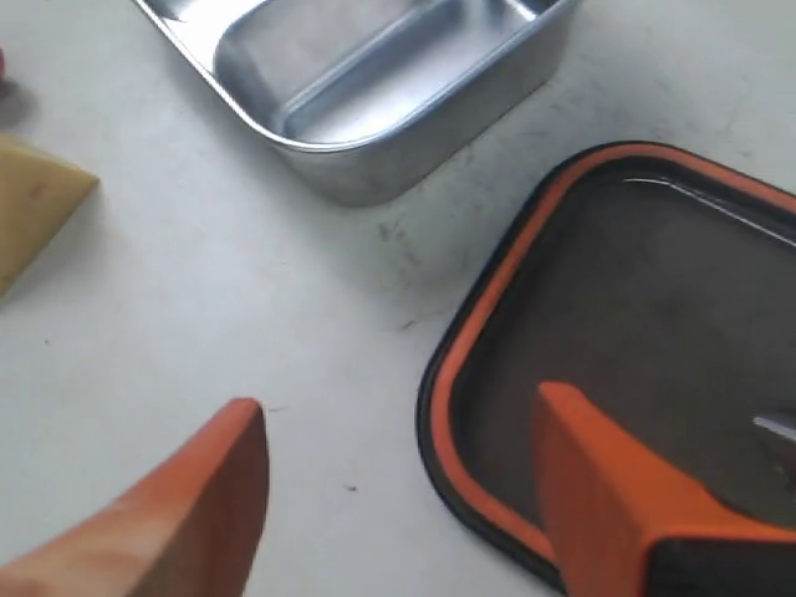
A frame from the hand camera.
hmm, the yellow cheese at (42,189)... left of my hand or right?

Left

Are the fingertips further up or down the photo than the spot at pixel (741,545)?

Up

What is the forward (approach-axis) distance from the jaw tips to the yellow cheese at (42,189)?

About 5.4in

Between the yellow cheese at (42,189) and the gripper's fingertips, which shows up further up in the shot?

The yellow cheese at (42,189)

